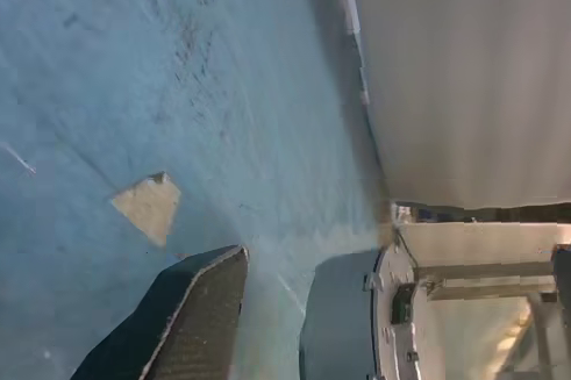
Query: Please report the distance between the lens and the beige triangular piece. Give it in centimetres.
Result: 15.0 cm
